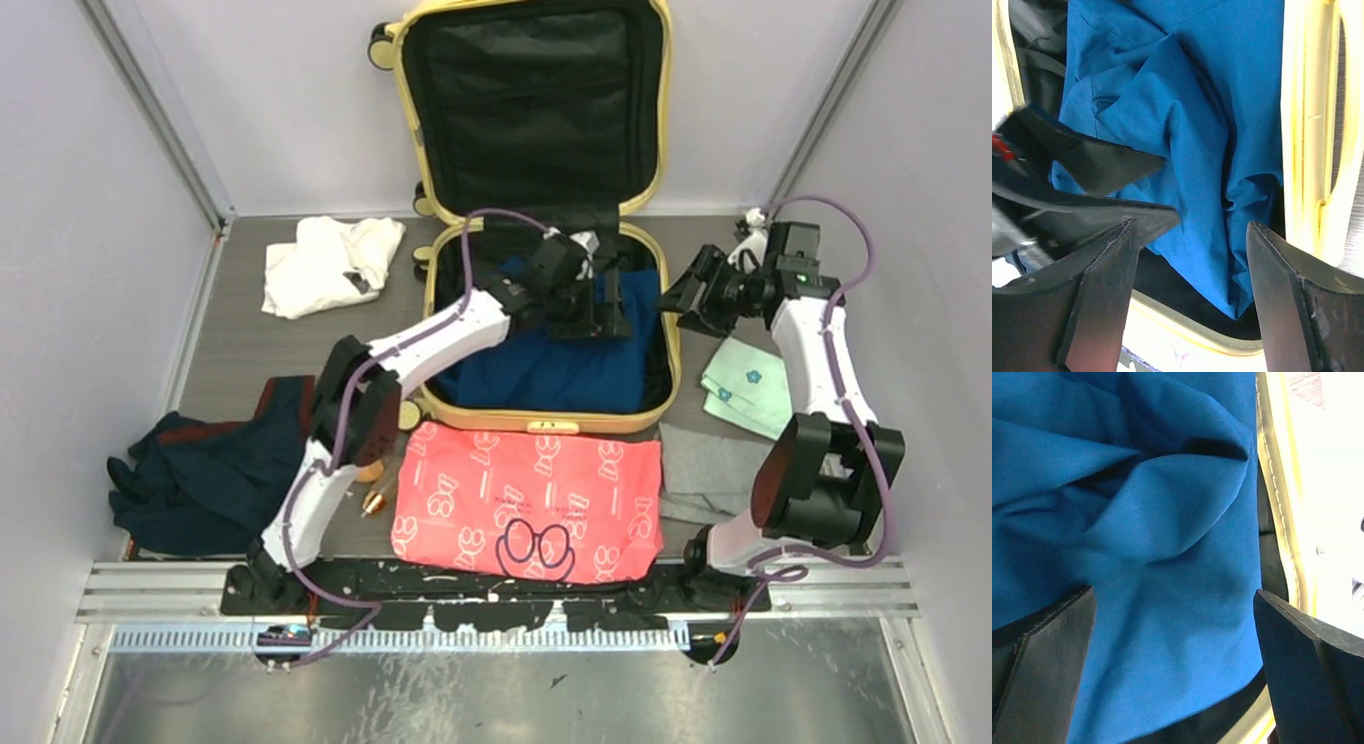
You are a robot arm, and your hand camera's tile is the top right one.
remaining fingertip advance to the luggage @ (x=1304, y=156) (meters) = 0.045
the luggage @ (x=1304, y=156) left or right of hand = right
